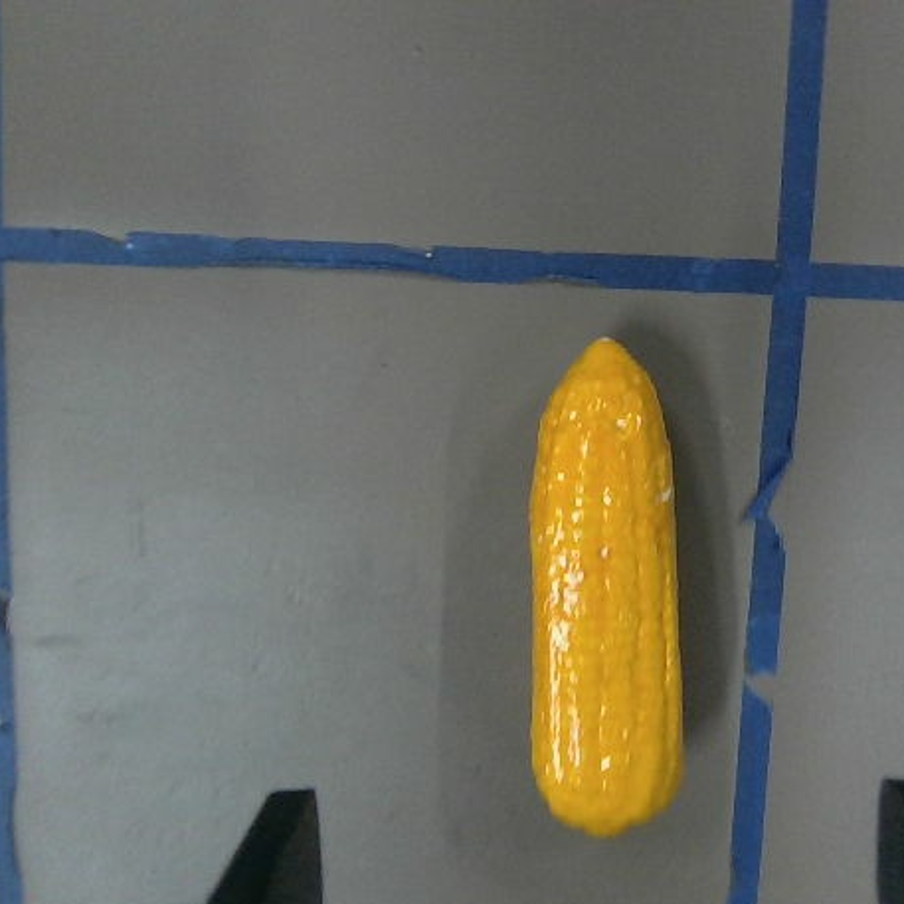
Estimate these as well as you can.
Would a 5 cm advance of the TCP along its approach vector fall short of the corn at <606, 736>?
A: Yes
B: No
A
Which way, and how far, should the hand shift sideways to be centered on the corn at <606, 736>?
0.8 cm right
